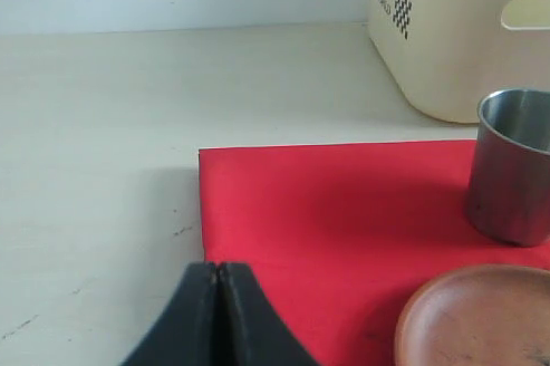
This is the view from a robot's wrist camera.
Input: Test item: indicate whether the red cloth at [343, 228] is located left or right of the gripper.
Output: right
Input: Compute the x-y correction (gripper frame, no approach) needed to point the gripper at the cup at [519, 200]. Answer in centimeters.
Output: right 17.8 cm, then down 6.8 cm
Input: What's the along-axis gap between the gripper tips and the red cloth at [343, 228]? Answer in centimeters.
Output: 22.4 cm
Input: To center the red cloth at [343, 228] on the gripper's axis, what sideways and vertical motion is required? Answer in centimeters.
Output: right 8.3 cm, then down 10.1 cm
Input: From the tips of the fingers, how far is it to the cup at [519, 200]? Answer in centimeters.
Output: 27.4 cm
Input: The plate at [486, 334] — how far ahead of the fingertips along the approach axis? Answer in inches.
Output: 5.4 in
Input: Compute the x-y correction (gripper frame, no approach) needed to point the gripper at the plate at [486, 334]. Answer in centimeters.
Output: right 13.9 cm, then down 11.6 cm
